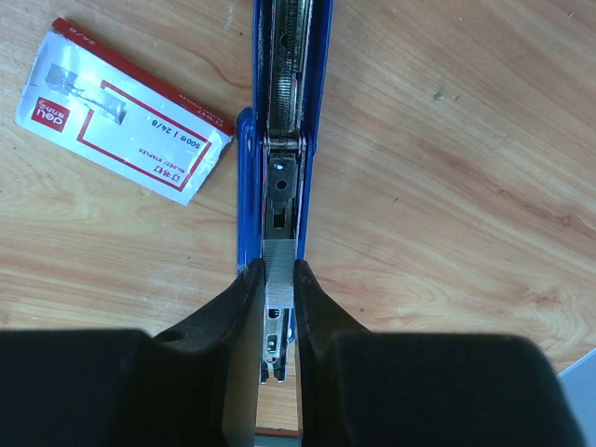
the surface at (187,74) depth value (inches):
5.4
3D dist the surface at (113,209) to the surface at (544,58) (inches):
7.9
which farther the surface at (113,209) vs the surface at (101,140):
surface at (113,209)
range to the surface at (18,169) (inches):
5.9
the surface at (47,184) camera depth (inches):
6.1
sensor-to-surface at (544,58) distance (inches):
6.0
